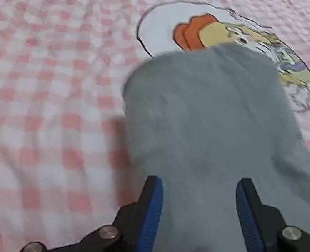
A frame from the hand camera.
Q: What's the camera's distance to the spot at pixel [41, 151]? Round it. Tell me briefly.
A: From the viewpoint of this photo, the spot at pixel [41, 151] is 19 centimetres away.
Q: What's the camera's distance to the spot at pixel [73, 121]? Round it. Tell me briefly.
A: From the viewpoint of this photo, the spot at pixel [73, 121] is 21 centimetres away.
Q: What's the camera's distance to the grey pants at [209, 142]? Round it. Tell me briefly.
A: From the viewpoint of this photo, the grey pants at [209, 142] is 18 centimetres away.
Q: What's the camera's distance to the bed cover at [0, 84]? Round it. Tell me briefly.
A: From the viewpoint of this photo, the bed cover at [0, 84] is 23 centimetres away.
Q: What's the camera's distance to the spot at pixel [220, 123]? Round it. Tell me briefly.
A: From the viewpoint of this photo, the spot at pixel [220, 123] is 19 centimetres away.
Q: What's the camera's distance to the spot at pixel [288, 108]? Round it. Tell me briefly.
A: From the viewpoint of this photo, the spot at pixel [288, 108] is 21 centimetres away.
